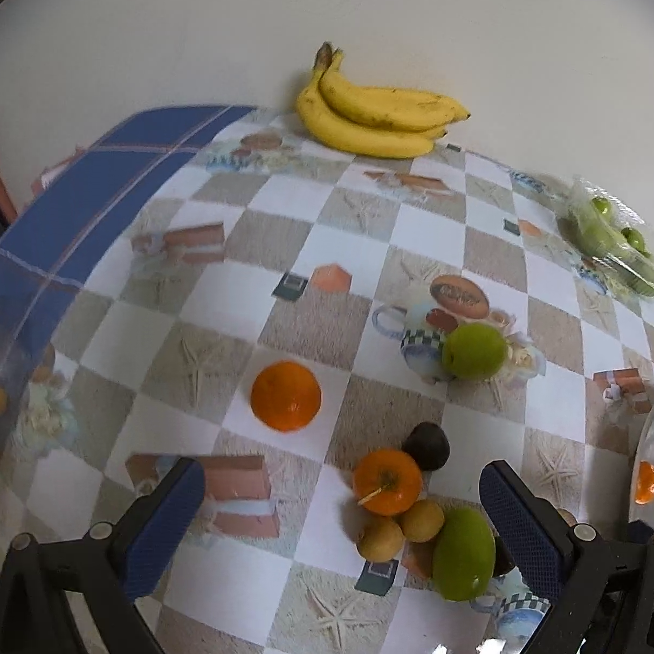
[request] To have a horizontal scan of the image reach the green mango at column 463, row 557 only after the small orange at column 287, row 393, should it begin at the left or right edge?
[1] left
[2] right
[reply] [1] left
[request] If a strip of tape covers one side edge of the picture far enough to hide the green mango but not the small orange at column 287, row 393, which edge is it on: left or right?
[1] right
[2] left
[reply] [1] right
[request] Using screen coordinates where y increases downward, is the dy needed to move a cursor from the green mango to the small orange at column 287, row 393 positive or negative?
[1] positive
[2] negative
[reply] [2] negative
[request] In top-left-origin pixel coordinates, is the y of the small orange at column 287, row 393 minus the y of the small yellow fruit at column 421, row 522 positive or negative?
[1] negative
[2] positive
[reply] [1] negative
